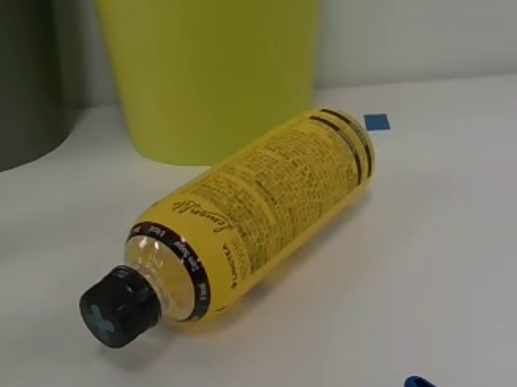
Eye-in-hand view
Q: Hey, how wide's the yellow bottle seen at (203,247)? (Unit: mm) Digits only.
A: 59
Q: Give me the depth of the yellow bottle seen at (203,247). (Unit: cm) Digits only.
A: 28.1
